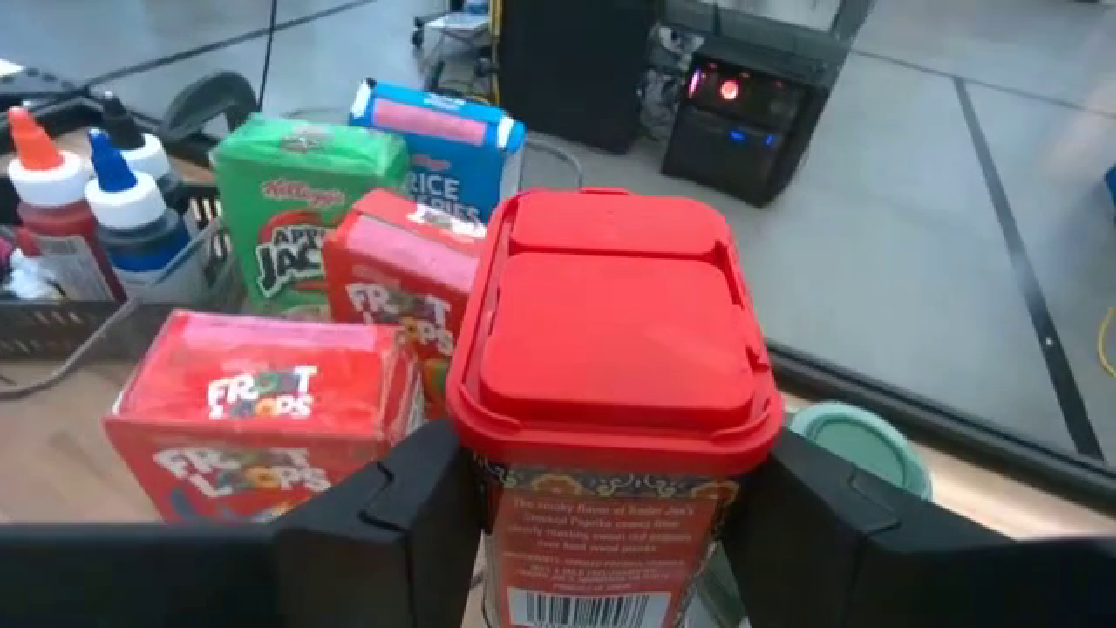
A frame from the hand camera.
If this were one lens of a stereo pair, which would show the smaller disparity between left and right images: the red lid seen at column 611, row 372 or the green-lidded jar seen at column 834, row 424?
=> the green-lidded jar
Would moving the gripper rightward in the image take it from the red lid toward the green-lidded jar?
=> yes
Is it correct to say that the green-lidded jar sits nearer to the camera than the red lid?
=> no
